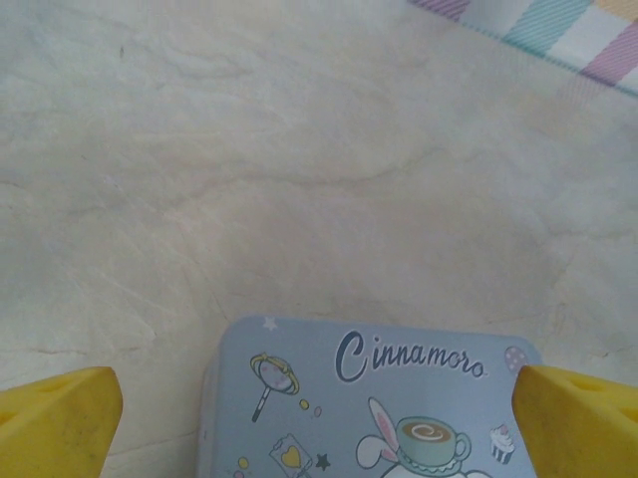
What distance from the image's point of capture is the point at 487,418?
0.595ft

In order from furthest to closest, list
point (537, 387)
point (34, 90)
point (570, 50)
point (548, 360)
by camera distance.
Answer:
point (570, 50) → point (548, 360) → point (34, 90) → point (537, 387)

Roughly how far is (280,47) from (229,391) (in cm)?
33.7

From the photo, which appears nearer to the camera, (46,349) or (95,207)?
(46,349)

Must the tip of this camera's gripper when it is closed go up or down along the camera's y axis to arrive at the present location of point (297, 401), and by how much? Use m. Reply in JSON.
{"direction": "down", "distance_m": 0.028}

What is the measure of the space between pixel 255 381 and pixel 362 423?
0.048m

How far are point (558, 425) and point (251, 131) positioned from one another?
283mm

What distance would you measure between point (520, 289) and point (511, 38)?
0.470 metres

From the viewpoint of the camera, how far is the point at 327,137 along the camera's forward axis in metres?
0.342

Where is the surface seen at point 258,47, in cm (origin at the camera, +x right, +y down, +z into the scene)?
(-5.2, -18.2, 36.7)

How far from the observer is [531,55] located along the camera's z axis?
0.598 metres

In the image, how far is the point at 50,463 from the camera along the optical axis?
7.0cm

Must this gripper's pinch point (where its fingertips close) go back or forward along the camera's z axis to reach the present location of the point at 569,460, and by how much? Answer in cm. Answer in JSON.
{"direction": "back", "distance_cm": 1.8}

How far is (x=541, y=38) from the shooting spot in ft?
2.012

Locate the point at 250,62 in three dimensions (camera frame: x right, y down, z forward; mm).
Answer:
(-57, -161, 352)

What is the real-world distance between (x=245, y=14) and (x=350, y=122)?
0.504ft

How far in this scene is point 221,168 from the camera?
285 millimetres

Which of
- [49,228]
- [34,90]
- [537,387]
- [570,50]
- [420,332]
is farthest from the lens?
[570,50]

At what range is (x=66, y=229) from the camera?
22.5cm

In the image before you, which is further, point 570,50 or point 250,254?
point 570,50

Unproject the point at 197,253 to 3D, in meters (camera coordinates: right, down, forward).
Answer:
(-0.073, 0.008, 0.248)

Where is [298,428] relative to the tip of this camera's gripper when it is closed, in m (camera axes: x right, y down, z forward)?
(-0.006, 0.037, 0.057)

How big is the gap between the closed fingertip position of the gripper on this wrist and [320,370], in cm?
7.3

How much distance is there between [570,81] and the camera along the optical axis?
60.6 centimetres

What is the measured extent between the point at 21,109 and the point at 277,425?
255 mm

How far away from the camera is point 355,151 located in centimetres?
34.6

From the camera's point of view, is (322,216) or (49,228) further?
(322,216)
